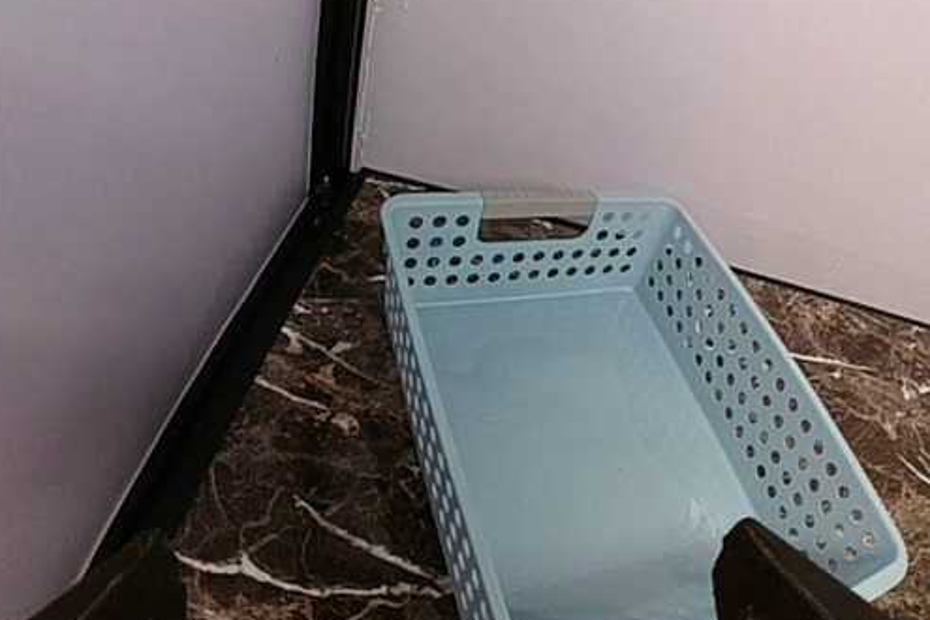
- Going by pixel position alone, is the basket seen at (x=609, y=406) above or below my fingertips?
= Above.
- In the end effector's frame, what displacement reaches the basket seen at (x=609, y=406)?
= Right by 0.104 m, then down by 0.170 m, then forward by 0.245 m.
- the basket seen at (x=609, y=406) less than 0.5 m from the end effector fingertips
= Yes.
